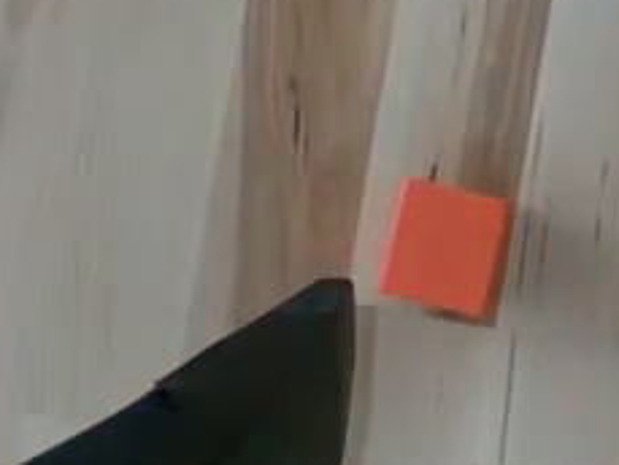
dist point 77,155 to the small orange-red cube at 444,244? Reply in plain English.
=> distance from point 77,155 to the small orange-red cube at 444,244 is roughly 4.5 inches
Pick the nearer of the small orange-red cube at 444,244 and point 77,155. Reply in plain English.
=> Measured from the camera, the closer of the small orange-red cube at 444,244 and point 77,155 is the small orange-red cube at 444,244.
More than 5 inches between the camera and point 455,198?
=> Yep
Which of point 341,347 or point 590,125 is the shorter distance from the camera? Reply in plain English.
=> When point 341,347 and point 590,125 are compared by distance to the camera, the closer is point 341,347.
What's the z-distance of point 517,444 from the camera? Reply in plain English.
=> Point 517,444 lies at roughly 9.9 inches from the camera.
